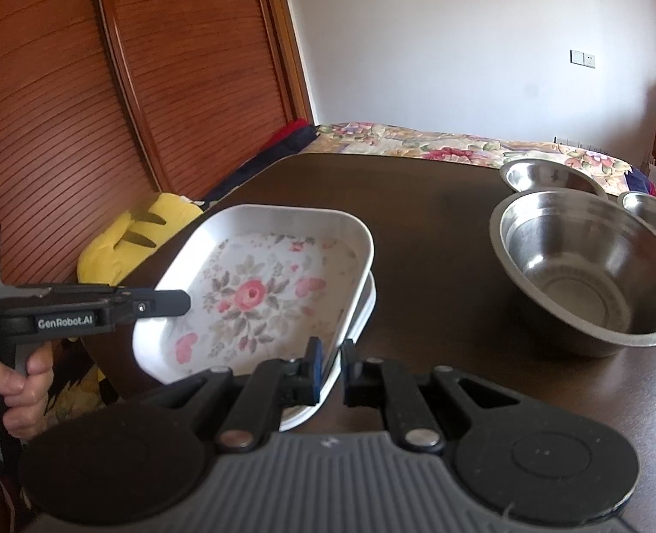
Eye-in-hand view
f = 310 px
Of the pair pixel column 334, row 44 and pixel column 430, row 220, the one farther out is pixel column 334, row 44.
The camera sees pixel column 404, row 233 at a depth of 30 cm.
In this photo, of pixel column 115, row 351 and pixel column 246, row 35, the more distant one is pixel column 246, row 35.
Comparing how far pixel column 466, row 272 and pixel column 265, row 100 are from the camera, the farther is pixel column 265, row 100.
